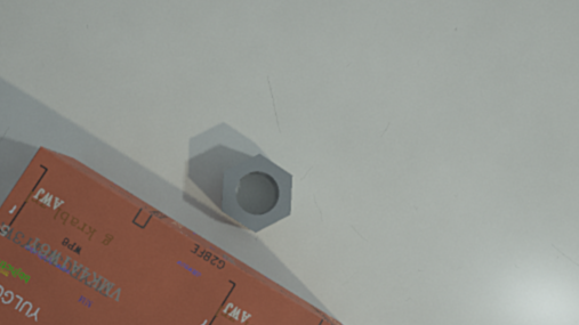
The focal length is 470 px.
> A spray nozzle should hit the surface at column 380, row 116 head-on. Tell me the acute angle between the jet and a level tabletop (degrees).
90°.
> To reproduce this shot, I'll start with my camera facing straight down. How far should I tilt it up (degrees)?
11°.
